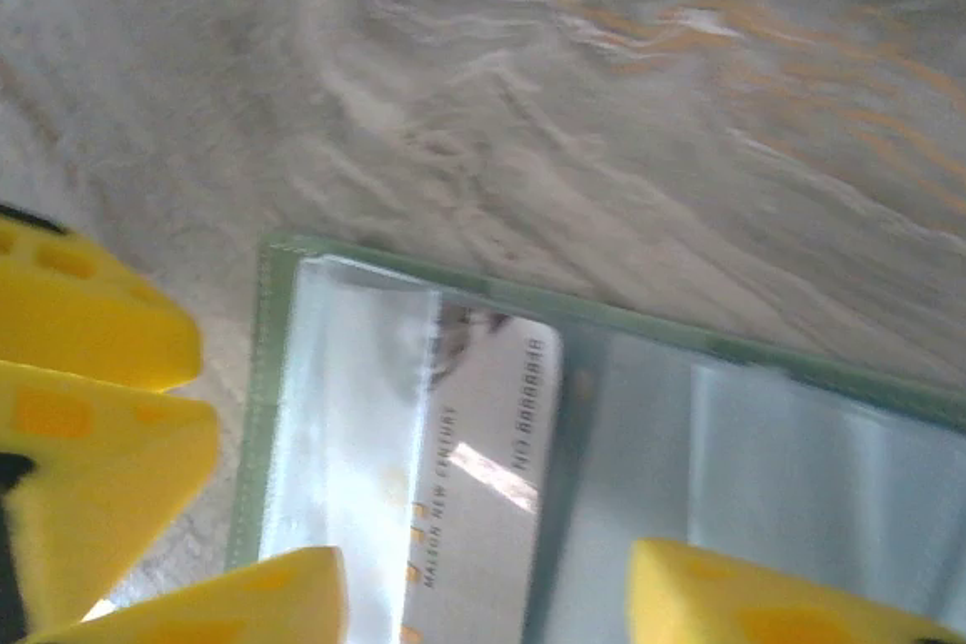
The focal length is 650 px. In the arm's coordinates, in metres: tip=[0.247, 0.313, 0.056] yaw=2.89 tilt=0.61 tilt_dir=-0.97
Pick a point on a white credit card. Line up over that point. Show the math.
White credit card: at (498, 364)
Spot straight below the gripper: (577, 496)
Offset right in the image ≈ -0.013 m
Offset up in the image ≈ 0.027 m
Image right, in the arm's axes = (cos(yaw), sin(yaw)) = (cos(2.89), sin(2.89)) = (-0.969, 0.249)
Image up, in the arm's axes = (-sin(yaw), cos(yaw)) = (-0.249, -0.969)
Move = offset right × image right + offset up × image up = -0.013 × (-0.969, 0.249) + 0.027 × (-0.249, -0.969) = (0.006, -0.029) m
Target = tip + move = (0.247, 0.313) + (0.006, -0.029) = (0.253, 0.284) m
Length of the move = √(0.006² + (-0.029)²) = 0.030 m
Lined up before moving (within 0.02 m)? 0.030 ≥ 0.02, so no
